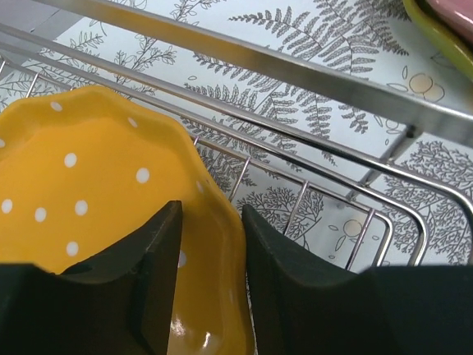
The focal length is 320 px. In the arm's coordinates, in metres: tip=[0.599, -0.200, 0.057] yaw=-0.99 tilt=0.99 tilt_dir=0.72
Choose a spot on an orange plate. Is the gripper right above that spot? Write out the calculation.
Orange plate: at (72, 169)
Where the gripper would land: (209, 209)
Offset right in the image ~ -0.071 m
Offset up in the image ~ 0.019 m
Image right, in the arm's axes = (cos(yaw), sin(yaw)) = (cos(-0.99), sin(-0.99)) = (0.549, -0.836)
Image up, in the arm's axes = (-sin(yaw), cos(yaw)) = (0.836, 0.549)
Move = offset right * image right + offset up * image up = -0.071 * (0.549, -0.836) + 0.019 * (0.836, 0.549) = (-0.023, 0.070) m
Goal = tip + move = (0.599, -0.200) + (-0.023, 0.070) = (0.576, -0.130) m
Distance to move = sqrt((-0.023)**2 + 0.070**2) = 0.074 m
Lined up (within 0.02 m)? 0.074 >= 0.02, so no
